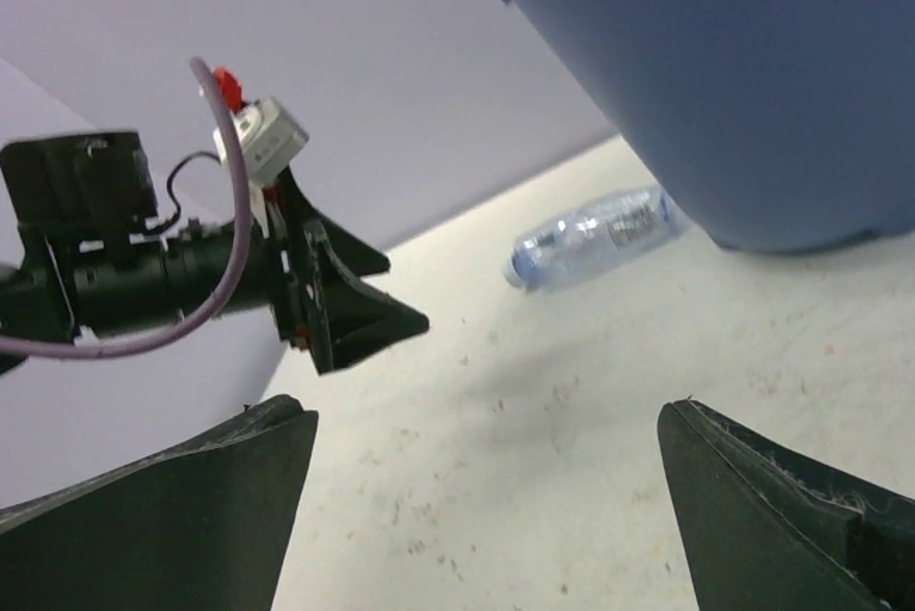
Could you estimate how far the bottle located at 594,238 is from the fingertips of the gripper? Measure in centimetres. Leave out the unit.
42.8
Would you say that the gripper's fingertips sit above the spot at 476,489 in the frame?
yes
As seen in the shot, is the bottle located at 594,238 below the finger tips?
no
